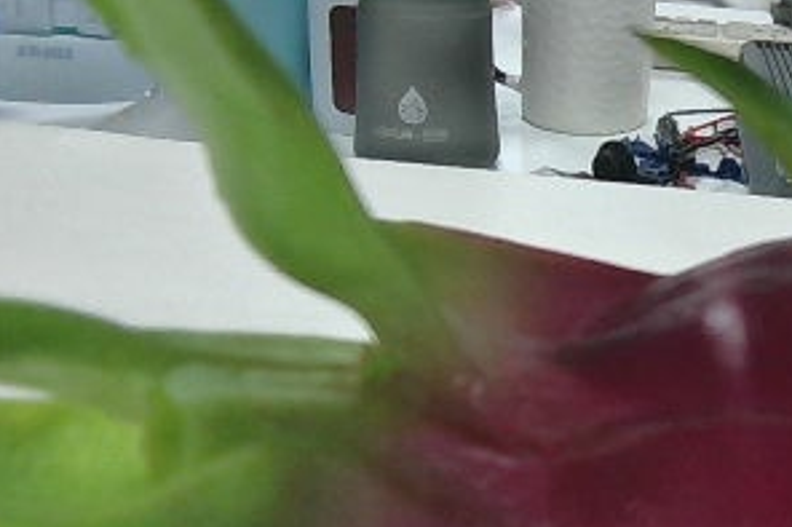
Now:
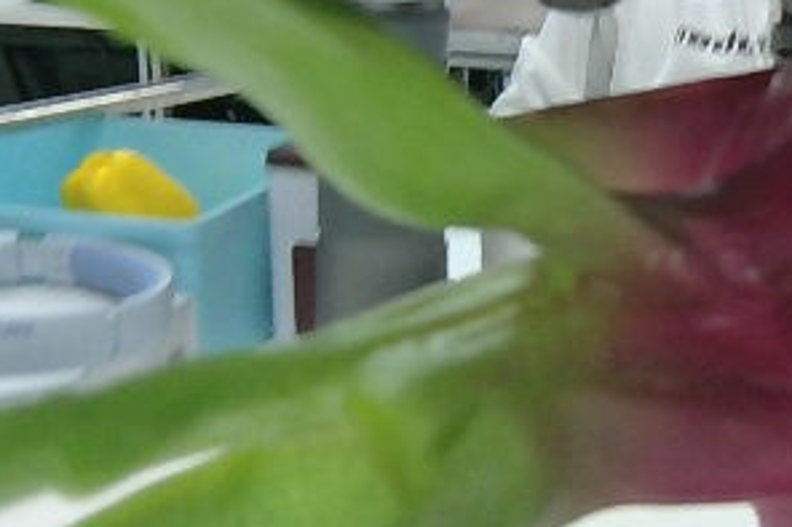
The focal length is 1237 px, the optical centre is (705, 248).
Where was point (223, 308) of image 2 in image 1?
hidden
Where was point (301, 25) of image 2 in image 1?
moved
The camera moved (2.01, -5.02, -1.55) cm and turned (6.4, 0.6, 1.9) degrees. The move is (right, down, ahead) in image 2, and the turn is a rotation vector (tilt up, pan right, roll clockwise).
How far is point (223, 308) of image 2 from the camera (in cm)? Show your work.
In image 1: hidden, so can't triangulate
Depth by eye ≈ 72.7 cm
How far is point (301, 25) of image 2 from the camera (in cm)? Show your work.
In image 1: it moved, so can't triangulate
Depth by eye ≈ 10.7 cm
